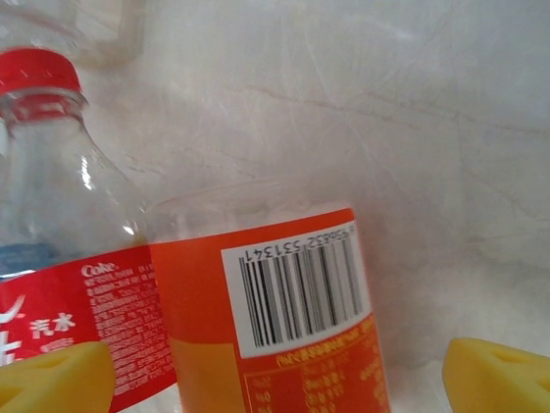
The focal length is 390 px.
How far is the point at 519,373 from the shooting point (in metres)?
0.070

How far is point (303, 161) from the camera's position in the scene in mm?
141

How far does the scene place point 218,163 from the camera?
0.153 meters

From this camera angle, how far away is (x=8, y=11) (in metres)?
0.197

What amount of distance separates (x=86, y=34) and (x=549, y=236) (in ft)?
0.660

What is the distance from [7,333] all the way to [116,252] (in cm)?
3.6

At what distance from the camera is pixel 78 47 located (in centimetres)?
18.0

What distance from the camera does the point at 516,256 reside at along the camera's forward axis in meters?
0.117

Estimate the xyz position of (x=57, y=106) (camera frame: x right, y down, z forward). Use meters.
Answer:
(-0.075, -0.034, 0.132)

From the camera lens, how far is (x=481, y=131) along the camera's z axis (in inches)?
4.73

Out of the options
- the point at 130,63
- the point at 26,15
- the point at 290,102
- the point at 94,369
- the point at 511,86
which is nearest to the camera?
the point at 94,369

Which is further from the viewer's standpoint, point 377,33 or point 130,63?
point 130,63

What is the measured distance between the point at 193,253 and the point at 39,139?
0.082m

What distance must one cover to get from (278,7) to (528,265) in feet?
0.400

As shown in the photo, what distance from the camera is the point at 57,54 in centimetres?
13.1

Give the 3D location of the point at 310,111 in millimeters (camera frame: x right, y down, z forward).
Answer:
(13, -34, 140)

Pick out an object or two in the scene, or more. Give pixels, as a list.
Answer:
- orange-labelled bottle (275, 342)

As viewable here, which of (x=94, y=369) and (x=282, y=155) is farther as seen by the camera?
(x=282, y=155)
